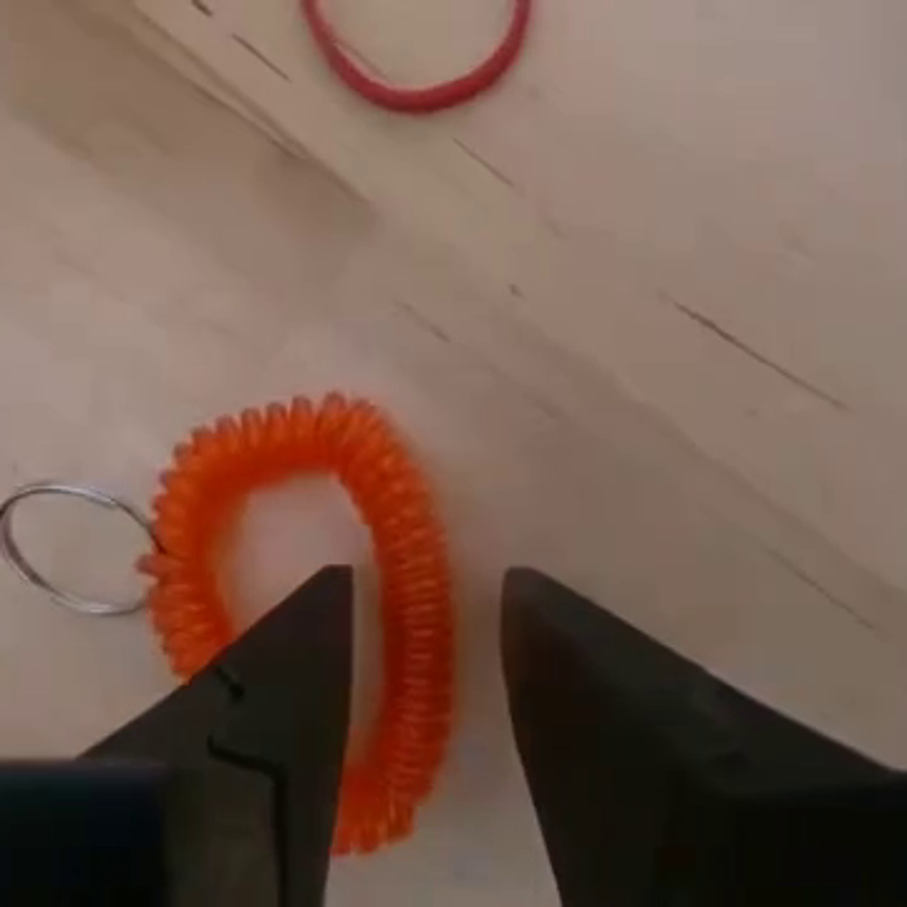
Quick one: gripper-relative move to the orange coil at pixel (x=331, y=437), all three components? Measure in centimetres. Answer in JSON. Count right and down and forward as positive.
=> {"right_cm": -1.5, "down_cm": -1.8, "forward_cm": 1.2}
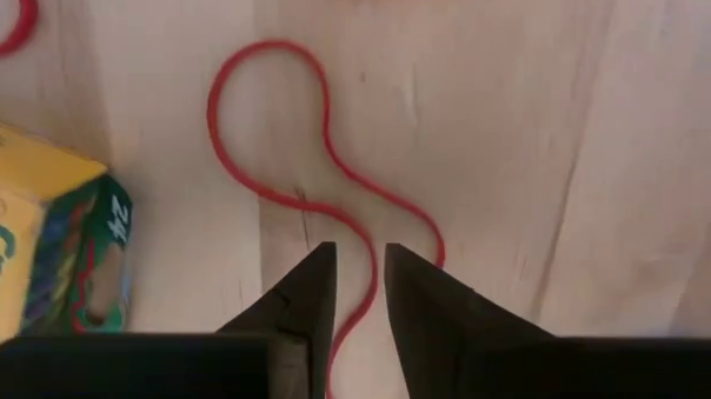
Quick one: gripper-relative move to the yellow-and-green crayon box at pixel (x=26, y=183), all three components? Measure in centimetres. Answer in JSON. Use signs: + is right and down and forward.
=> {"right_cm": -8.2, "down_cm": -2.6, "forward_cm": -1.2}
